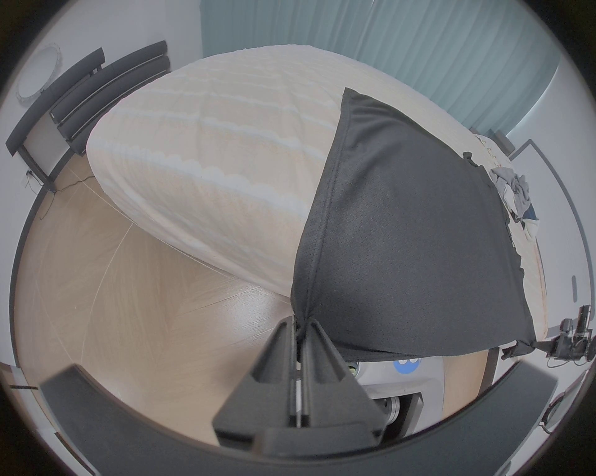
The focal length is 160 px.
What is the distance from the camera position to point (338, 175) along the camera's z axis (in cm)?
15.6

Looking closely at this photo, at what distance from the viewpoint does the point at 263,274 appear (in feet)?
0.781

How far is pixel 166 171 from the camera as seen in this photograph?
0.459ft

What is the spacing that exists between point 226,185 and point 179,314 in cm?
51.1

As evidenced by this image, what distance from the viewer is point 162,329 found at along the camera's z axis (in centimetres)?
38.6

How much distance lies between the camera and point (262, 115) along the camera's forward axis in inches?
7.25

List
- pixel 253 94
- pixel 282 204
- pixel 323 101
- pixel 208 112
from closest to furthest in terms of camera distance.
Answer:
pixel 282 204
pixel 208 112
pixel 253 94
pixel 323 101

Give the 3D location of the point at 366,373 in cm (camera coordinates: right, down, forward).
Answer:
(12.6, 24.6, 22.6)

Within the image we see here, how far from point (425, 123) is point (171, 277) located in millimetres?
939

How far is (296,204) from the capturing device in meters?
0.144

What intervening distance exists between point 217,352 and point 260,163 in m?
0.538

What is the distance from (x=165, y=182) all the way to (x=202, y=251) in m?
0.137

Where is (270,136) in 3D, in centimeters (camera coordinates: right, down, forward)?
(-3.1, -11.9, 16.8)

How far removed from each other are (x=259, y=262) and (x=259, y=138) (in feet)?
0.489

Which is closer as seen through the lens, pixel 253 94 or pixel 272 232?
pixel 272 232

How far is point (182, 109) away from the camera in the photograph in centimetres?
16.8

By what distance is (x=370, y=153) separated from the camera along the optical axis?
18.3 centimetres

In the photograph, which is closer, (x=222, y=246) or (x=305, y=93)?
(x=222, y=246)

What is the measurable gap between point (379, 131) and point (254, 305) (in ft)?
1.776

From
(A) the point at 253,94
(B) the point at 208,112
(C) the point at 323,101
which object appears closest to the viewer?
(B) the point at 208,112

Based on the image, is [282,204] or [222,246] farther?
[222,246]

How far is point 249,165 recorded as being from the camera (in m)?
0.148

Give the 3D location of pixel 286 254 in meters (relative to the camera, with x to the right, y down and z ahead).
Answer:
(-0.010, 0.016, 0.162)
